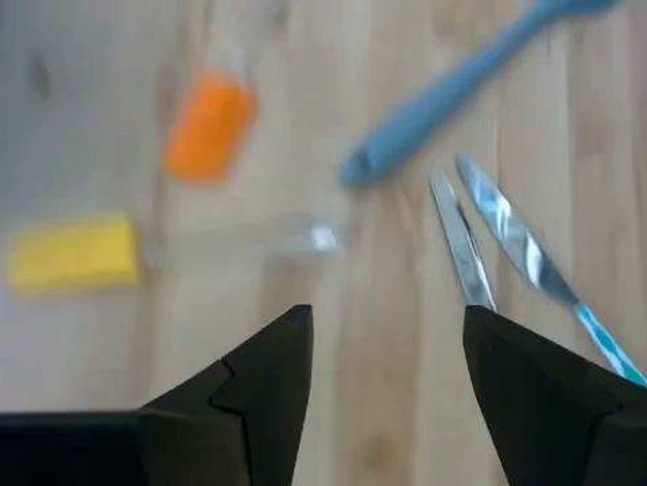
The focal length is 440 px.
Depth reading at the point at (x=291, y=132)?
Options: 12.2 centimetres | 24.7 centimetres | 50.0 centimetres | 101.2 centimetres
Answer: 24.7 centimetres
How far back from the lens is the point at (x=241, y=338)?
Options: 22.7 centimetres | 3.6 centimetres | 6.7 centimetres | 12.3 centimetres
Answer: 22.7 centimetres
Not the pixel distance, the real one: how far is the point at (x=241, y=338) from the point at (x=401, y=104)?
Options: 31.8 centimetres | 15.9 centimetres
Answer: 15.9 centimetres
